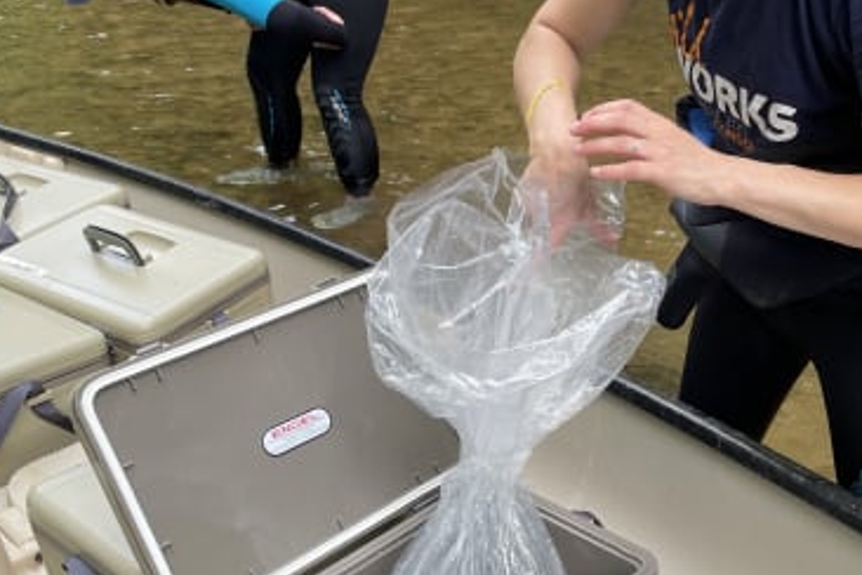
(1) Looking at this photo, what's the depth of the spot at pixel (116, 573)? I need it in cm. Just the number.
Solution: 146.4
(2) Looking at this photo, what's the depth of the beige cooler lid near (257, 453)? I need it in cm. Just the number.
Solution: 157.0
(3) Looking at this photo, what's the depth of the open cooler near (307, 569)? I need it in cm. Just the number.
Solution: 154.0
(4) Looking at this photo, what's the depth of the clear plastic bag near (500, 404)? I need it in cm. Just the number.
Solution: 147.4
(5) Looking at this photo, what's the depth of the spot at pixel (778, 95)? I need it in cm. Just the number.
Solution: 143.5
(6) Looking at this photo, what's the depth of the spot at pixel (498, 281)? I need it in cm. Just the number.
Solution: 158.2
